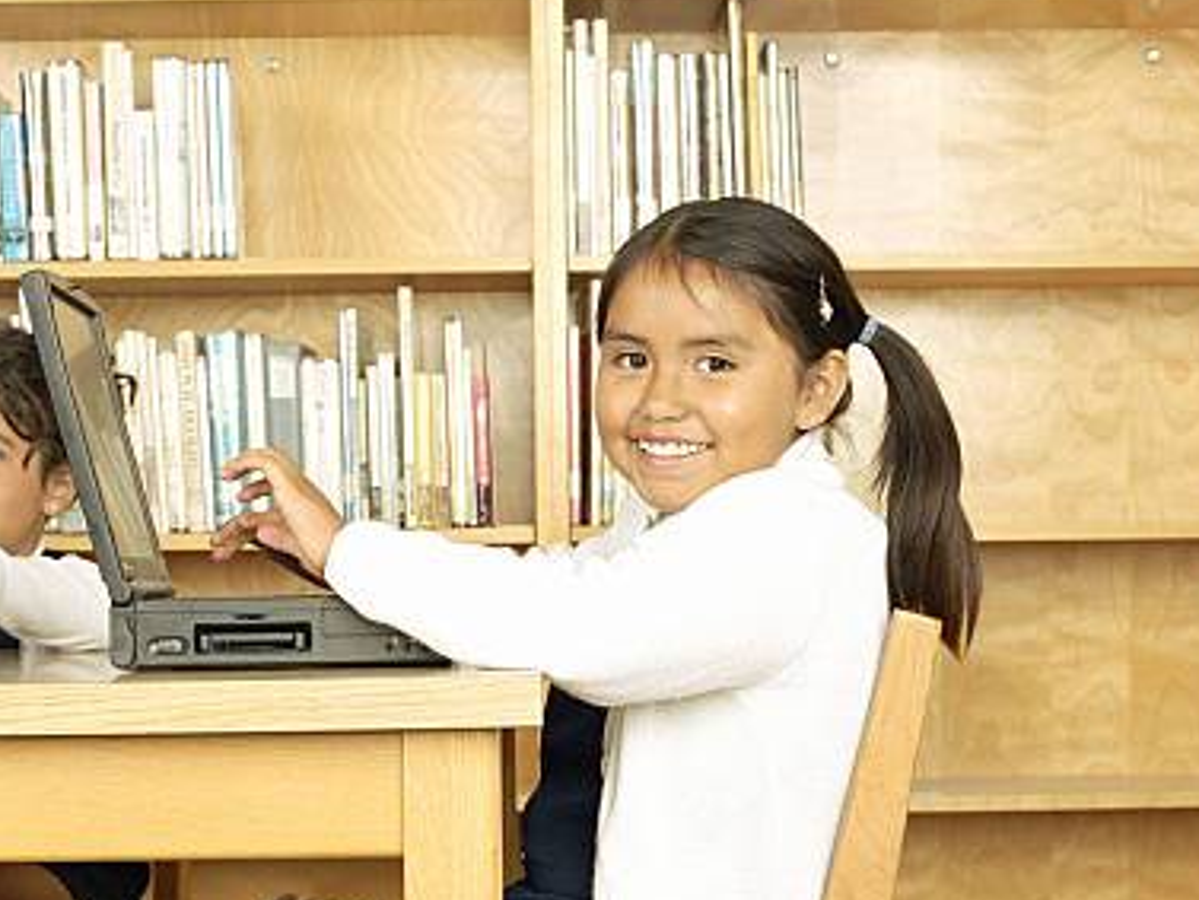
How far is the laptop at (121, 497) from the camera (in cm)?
173.4
